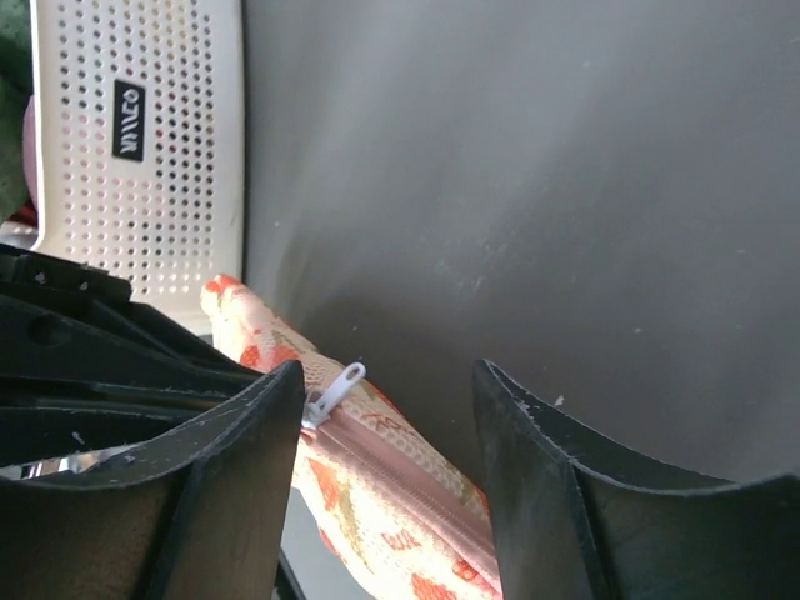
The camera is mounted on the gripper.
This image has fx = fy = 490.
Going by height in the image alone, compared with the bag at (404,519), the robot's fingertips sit higher.
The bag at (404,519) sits 4.4 cm from the gripper's fingertips.
